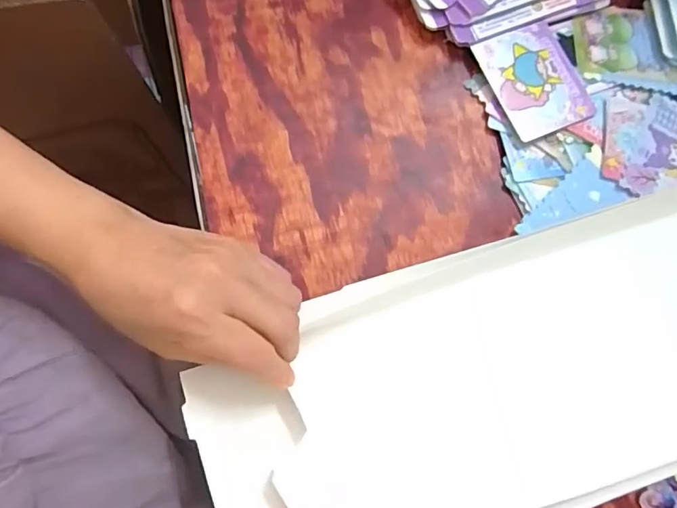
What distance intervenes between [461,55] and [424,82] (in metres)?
0.04

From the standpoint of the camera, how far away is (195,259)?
0.27 m

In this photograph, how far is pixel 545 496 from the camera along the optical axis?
0.30m

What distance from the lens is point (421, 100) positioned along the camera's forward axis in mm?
377

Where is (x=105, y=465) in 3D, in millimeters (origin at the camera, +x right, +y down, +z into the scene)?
(-144, 131, 317)

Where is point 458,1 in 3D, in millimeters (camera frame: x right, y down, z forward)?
(87, -182, 370)

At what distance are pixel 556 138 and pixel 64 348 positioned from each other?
14.40 inches

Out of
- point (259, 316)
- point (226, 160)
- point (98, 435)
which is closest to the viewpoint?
point (259, 316)

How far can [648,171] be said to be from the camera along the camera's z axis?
36.3cm

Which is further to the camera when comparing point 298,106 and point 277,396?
point 298,106

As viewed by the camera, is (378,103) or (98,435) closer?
(98,435)

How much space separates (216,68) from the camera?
0.37m

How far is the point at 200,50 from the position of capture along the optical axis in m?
0.37

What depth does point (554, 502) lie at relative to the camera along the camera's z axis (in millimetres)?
296

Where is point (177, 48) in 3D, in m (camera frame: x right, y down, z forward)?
(-0.118, -0.151, 0.377)

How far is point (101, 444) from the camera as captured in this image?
0.32 metres

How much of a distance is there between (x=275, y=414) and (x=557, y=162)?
0.26 metres

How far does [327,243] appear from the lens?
1.162 feet

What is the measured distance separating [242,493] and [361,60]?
0.999 ft

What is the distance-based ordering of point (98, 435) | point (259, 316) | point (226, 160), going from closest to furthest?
1. point (259, 316)
2. point (98, 435)
3. point (226, 160)

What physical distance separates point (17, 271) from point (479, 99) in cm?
35.6

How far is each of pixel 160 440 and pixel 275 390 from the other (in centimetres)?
10.0

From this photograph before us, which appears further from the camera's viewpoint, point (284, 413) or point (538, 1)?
point (538, 1)
